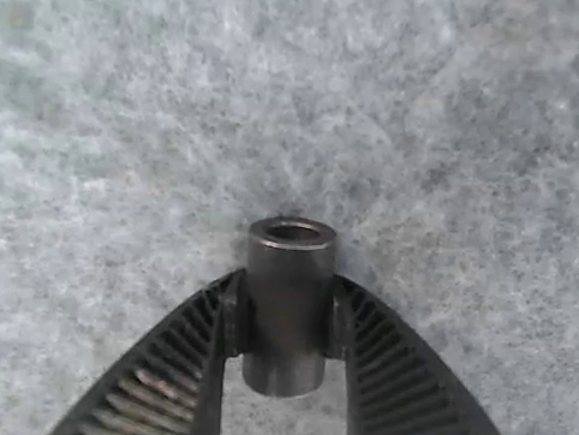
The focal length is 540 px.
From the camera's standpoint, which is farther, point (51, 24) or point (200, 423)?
point (51, 24)

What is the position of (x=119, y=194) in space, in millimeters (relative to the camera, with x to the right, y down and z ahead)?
(-35, -5, 115)

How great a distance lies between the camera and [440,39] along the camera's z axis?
4.09 inches

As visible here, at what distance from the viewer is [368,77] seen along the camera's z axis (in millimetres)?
106

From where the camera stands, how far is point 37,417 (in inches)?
5.18

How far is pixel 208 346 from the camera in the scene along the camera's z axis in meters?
0.099

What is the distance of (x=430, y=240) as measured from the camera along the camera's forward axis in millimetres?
117

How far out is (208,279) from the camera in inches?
4.74

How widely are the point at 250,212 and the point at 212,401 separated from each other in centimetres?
3.9

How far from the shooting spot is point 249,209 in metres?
0.115

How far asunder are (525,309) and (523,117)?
44 mm

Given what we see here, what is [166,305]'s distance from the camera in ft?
0.402

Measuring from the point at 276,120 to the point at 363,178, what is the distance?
0.071ft

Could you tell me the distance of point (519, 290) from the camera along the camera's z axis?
120 mm

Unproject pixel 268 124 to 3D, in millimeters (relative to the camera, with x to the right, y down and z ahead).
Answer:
(-4, -19, 110)

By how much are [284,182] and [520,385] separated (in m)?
0.075

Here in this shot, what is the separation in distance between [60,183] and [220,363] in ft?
0.161

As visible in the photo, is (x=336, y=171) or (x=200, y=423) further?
(x=336, y=171)

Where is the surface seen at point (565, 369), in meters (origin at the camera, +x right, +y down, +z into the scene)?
(0.066, 0.036, 0.127)

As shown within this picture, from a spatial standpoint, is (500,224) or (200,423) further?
(500,224)

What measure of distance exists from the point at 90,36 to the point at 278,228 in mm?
52
